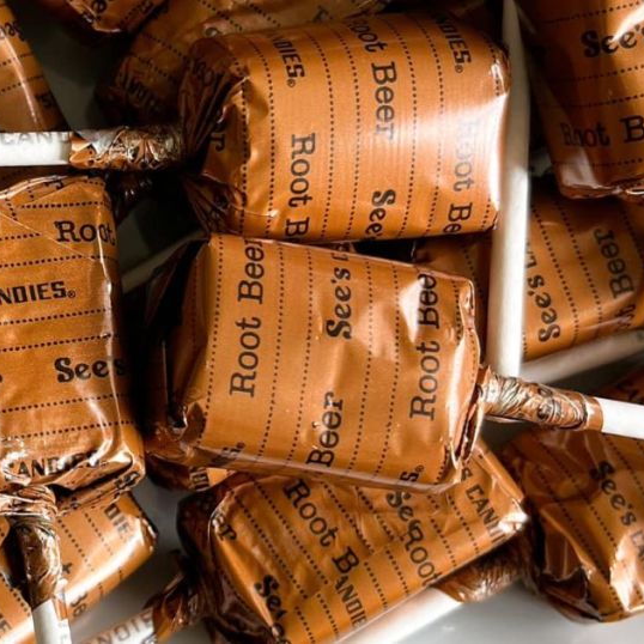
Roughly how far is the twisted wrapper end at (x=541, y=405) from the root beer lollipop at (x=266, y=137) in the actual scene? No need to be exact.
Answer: 4 cm
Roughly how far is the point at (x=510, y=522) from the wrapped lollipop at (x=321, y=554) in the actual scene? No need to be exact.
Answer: 2 cm
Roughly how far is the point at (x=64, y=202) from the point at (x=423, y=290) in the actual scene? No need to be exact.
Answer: 4 cm
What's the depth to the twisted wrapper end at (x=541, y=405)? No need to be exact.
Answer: 18 cm
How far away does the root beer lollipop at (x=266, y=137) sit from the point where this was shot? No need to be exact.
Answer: 17 cm
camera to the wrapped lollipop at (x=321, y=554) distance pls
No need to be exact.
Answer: 19 cm
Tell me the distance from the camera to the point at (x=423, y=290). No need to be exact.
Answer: 17 cm
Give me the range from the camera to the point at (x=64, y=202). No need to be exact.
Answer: 17 cm
